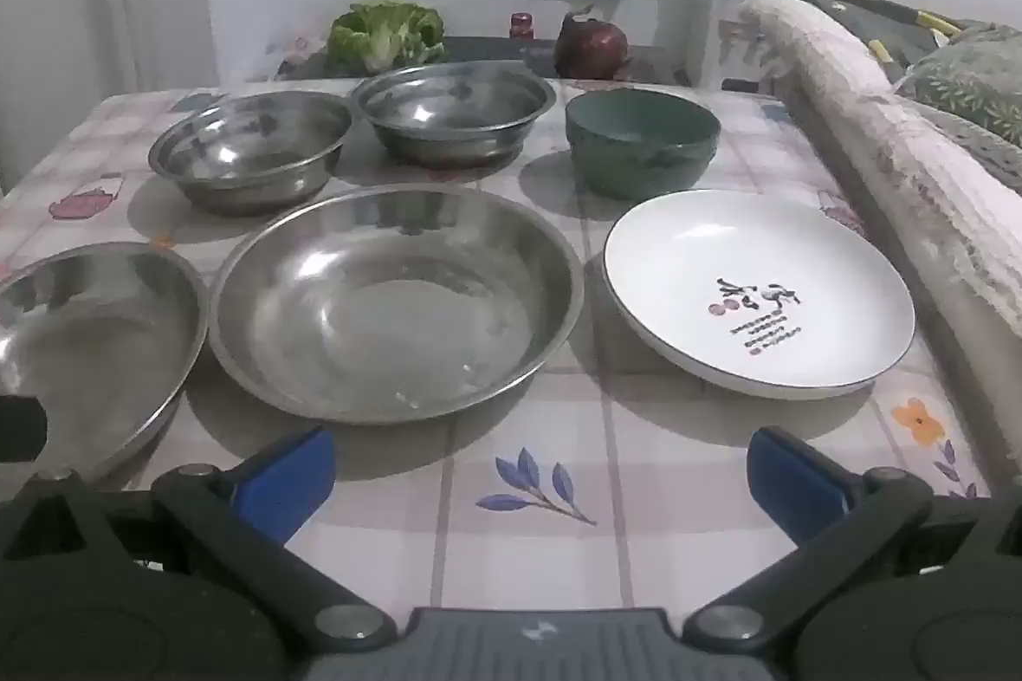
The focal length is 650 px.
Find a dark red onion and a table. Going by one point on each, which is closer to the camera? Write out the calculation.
Dark red onion: pixel (591, 47), depth: about 77.3 cm
Table: pixel (531, 532), depth: about 25.1 cm
Depths: 25.1 < 77.3
Answer: table
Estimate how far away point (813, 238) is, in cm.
39.8
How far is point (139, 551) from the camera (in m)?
0.072
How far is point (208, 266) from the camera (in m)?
0.386
